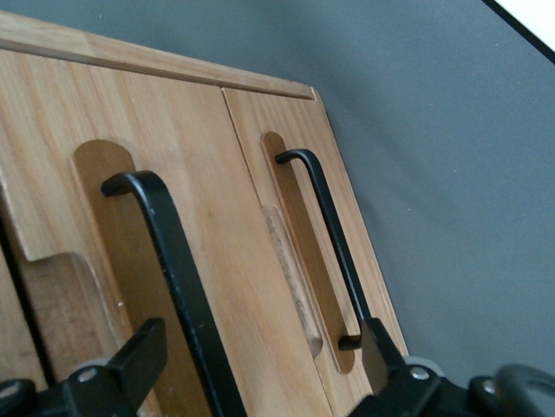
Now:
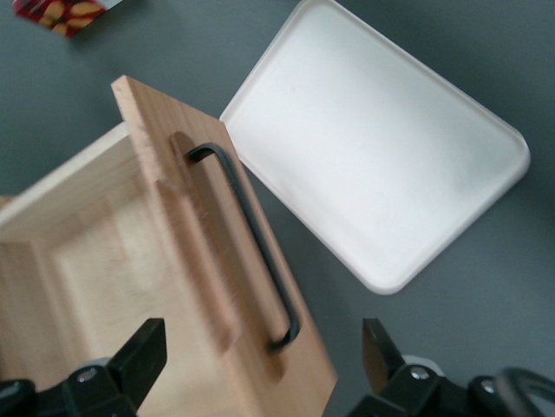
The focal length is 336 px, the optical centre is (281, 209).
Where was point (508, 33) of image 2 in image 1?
out of view
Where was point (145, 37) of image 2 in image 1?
out of view
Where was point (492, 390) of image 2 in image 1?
on the gripper
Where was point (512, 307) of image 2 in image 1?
out of view
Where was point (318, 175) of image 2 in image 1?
out of view
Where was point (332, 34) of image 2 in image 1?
out of view
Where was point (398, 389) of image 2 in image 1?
on the gripper
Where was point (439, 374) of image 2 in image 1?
on the gripper
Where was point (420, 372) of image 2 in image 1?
on the gripper
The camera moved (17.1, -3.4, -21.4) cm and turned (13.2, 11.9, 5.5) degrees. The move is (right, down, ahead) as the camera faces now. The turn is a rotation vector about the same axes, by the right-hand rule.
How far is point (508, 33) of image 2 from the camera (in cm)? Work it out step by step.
Same point in image 1: out of view, so can't triangulate
Depth: about 40.8 cm
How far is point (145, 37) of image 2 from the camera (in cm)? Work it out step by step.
Same point in image 1: out of view, so can't triangulate
Depth: about 60.0 cm
